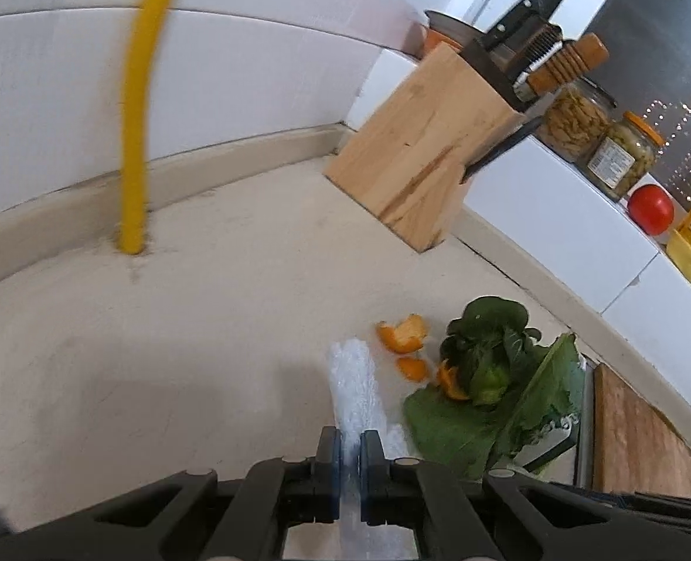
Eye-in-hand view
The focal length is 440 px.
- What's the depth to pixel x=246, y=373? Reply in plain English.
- Looks like 26.8cm.
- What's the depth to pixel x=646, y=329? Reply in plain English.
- Looks like 50.4cm.
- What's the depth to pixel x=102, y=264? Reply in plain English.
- Looks like 27.7cm.
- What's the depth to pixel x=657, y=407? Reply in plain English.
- Looks like 50.9cm.
